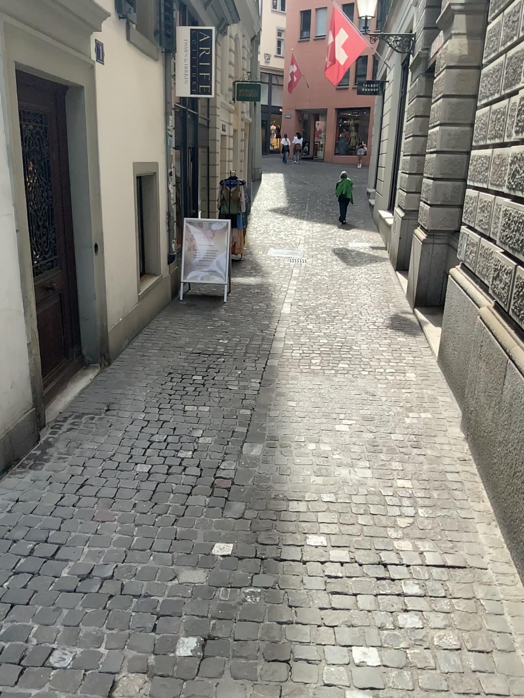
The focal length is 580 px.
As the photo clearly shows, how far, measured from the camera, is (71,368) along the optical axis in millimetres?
4754

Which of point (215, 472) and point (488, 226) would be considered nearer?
point (215, 472)

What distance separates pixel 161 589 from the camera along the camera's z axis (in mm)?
2410

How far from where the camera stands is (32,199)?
350 cm

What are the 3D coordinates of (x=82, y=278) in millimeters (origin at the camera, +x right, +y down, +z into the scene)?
(-1446, -511, 4688)

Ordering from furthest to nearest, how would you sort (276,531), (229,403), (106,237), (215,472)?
(106,237) > (229,403) > (215,472) > (276,531)

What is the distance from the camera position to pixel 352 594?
7.91 ft

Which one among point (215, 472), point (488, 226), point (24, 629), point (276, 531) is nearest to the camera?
point (24, 629)

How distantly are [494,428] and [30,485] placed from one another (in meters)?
2.60

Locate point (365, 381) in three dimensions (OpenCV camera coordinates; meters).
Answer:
(0.88, 0.34, 4.88)

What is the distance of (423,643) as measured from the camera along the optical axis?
7.06 ft

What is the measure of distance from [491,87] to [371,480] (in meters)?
2.89

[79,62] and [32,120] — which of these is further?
[79,62]

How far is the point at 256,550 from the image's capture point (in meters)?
2.70

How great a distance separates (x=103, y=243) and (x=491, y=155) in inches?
118

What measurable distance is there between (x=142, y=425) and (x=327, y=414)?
1339 mm

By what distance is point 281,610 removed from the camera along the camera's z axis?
2305mm

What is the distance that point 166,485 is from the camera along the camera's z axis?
3254 mm

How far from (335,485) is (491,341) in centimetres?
121

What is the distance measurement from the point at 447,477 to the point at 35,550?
7.40ft

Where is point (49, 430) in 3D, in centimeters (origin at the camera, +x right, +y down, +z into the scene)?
(-138, 58, 378)

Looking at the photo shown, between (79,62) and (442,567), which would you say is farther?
(79,62)

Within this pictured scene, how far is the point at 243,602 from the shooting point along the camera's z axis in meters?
2.35
